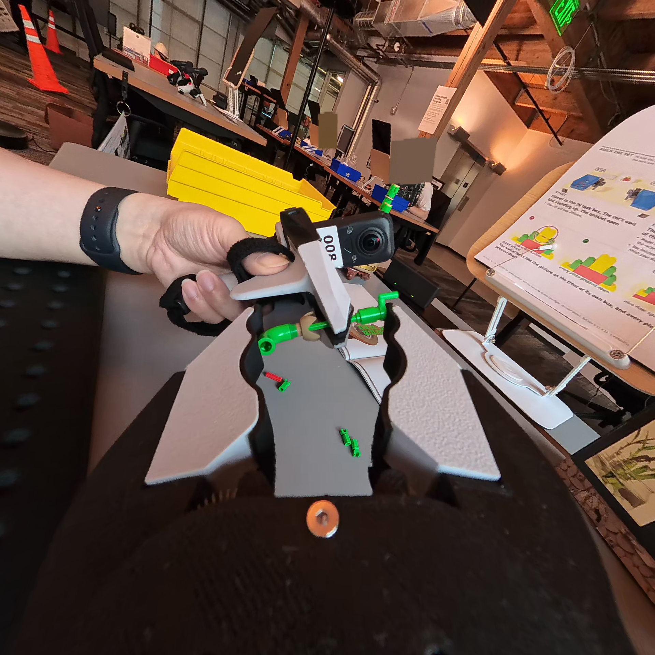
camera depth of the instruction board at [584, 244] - 39.7 centimeters
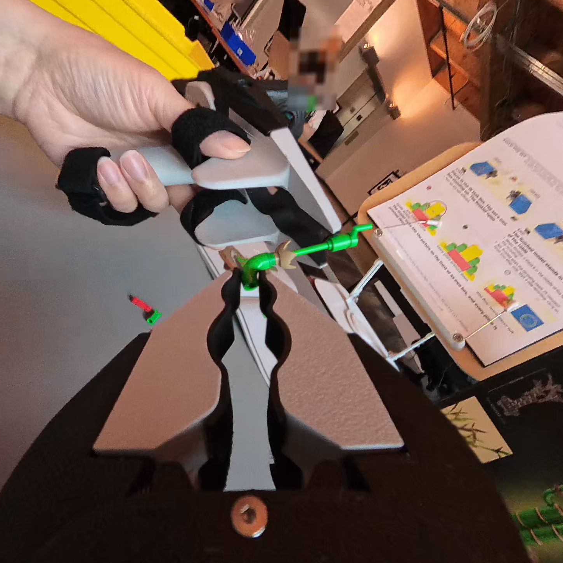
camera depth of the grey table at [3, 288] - 16.3 centimeters
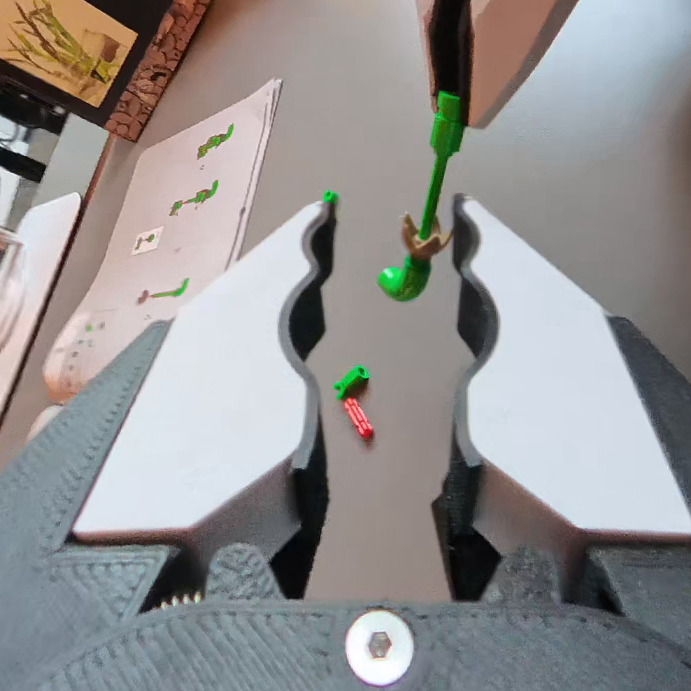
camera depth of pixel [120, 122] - 43.7 centimeters
